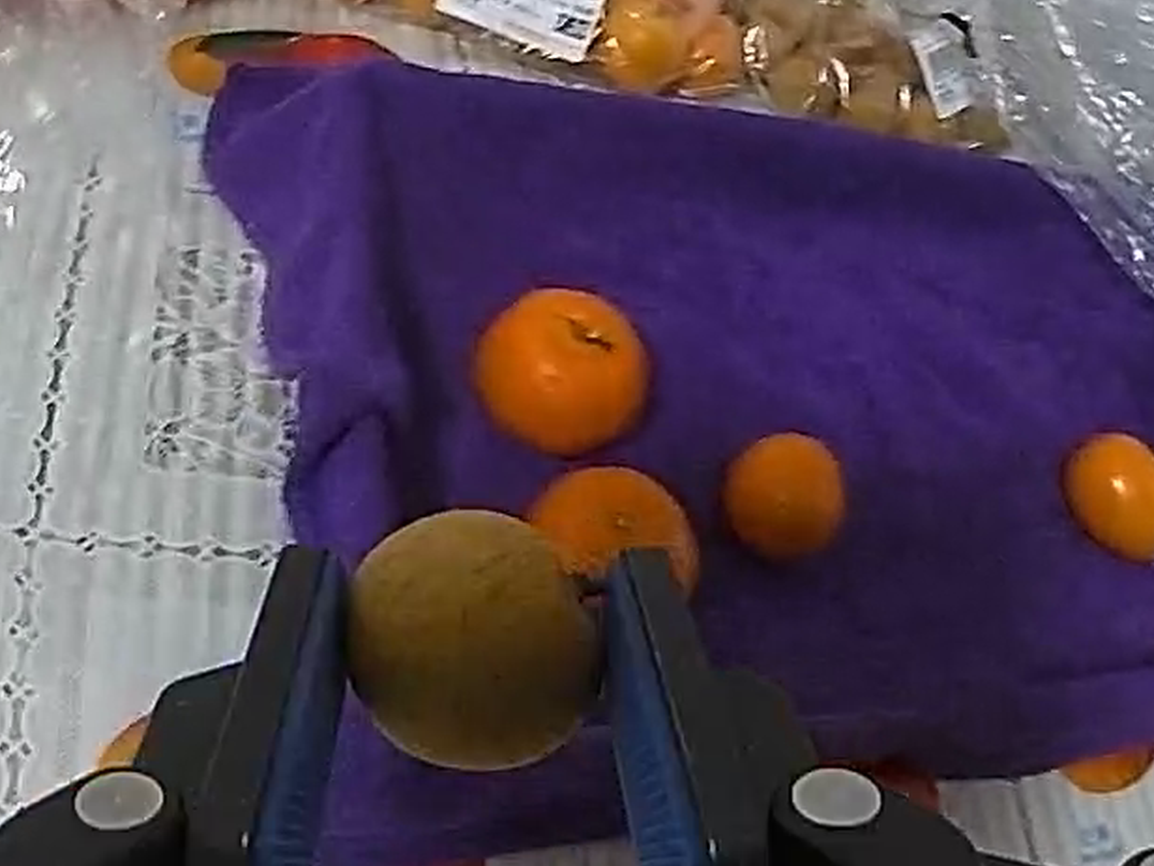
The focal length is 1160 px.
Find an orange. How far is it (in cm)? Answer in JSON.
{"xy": [557, 372], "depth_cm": 27.5}
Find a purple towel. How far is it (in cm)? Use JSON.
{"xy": [920, 312], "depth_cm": 37.1}
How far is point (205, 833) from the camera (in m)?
0.074
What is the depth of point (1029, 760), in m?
0.258
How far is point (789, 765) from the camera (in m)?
0.082
